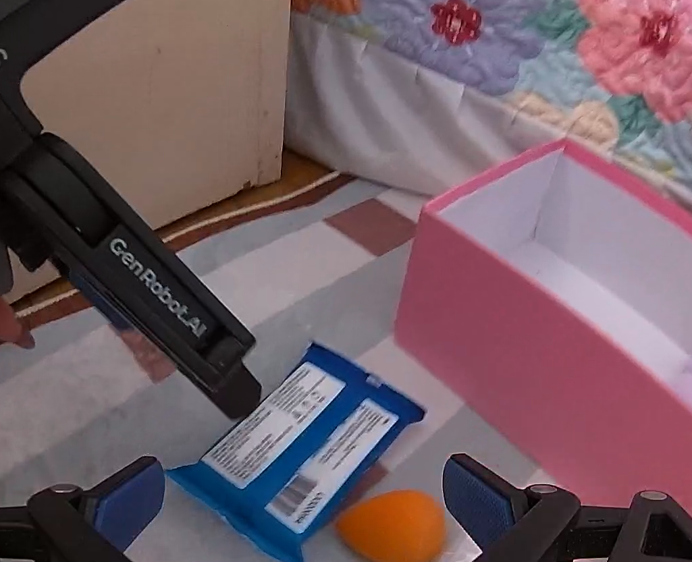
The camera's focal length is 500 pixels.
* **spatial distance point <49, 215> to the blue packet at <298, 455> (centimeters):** 18
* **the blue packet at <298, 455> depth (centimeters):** 24
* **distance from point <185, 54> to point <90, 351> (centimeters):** 22
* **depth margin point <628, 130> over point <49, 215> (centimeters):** 29
